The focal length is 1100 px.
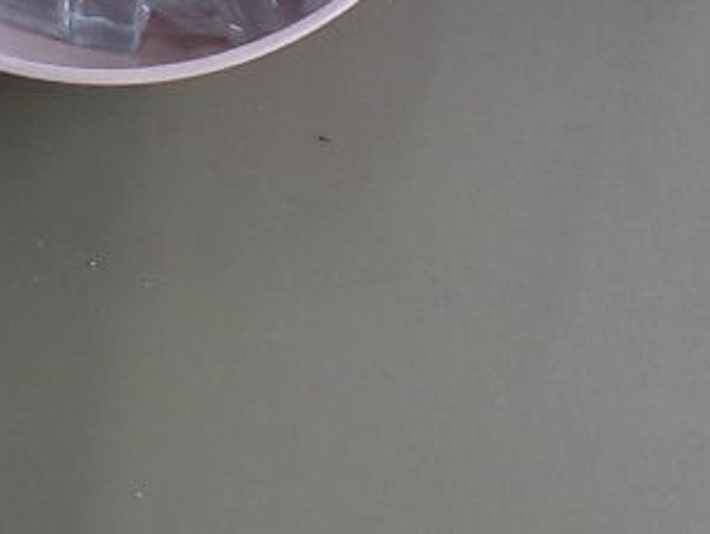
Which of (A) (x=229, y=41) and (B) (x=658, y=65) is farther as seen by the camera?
(B) (x=658, y=65)

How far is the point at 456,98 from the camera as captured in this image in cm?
36.5

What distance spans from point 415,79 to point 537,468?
0.447 ft

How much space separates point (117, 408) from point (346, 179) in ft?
0.35

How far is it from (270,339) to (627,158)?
133 mm

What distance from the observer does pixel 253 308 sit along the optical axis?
366 mm

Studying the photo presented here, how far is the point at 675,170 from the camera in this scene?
0.37 m

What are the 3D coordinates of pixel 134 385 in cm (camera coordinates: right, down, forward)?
(-7.3, 3.9, 36.5)

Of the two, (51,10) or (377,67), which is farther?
(377,67)

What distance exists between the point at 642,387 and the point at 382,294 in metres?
0.09

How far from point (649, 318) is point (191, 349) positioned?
0.15 m

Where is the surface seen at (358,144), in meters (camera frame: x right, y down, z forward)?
(0.001, -0.040, 0.365)

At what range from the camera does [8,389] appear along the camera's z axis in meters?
0.36

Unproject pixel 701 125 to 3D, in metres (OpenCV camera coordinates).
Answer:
(0.115, -0.047, 0.368)

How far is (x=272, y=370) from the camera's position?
36.7cm

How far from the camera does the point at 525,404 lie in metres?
0.37

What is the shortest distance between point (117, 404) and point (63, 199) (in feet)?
0.23

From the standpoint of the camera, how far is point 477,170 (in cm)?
36.6

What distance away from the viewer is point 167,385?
1.200 ft

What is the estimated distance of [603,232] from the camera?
369mm

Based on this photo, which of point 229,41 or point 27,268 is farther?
point 27,268
